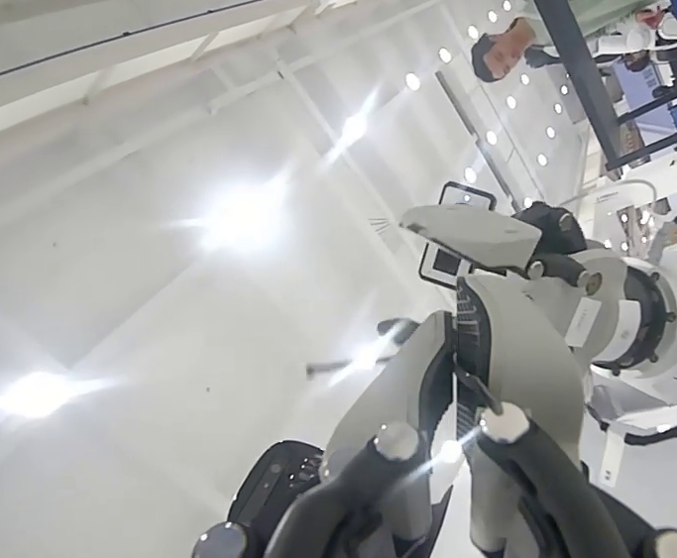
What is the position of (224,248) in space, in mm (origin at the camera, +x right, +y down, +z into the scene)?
(-839, -235, 3937)

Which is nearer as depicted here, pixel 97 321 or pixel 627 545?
pixel 627 545

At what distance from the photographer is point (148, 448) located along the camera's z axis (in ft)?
10.790

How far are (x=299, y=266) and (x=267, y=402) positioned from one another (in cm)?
119.3

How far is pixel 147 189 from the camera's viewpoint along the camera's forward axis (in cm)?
373.6

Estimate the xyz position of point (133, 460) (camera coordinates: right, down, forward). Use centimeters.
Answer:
(-128.9, 116.2, 321.2)

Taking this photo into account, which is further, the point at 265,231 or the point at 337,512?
the point at 265,231

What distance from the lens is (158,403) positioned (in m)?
3.395

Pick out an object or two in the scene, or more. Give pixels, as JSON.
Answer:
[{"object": "tie", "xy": [480, 390]}]

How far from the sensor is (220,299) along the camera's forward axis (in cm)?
381.9

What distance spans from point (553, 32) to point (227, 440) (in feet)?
10.932

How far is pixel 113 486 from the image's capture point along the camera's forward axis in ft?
10.224

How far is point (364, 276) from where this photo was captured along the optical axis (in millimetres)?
4648

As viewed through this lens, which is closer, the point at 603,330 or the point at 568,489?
the point at 568,489

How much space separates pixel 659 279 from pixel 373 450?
25.8 centimetres

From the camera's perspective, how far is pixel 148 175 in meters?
3.771

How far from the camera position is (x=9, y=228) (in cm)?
320.8

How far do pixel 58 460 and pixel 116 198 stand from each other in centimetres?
173.5
